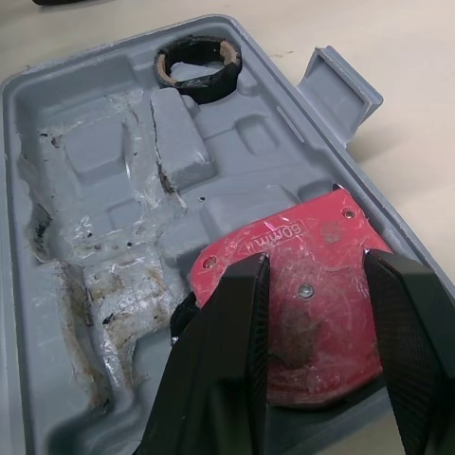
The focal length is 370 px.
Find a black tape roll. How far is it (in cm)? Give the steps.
Position in the image: (191, 49)
Edge pixels: (155, 70), (240, 70)
Span in pixels = 240 − 155 = 85 px
Actual span ≈ 4.2 cm
Depth = focal length × actual span ÷ span in pixels = 370 × 4.2 ÷ 85 = 18.3 cm
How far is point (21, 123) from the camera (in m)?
0.173
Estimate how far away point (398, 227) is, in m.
0.121
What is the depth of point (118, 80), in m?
0.195
